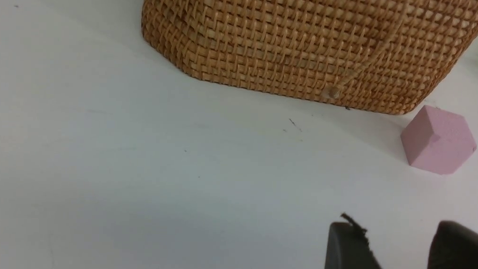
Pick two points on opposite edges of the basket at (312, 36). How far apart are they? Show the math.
True size ≈ 24.6 cm
Edges: (147, 42), (471, 42)
Size in the image = 471 - 147 = 324 px
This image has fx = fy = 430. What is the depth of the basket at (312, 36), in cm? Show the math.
Distance = focal length × true size / size in the image = 430 × 24.6 / 324 = 32.6 cm
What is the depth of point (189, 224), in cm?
23.4
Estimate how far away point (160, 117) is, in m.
0.285
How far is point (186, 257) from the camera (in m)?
0.220
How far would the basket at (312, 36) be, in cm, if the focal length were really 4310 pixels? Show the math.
Distance = focal length × true size / size in the image = 4310 × 24.6 / 324 = 327.2 cm
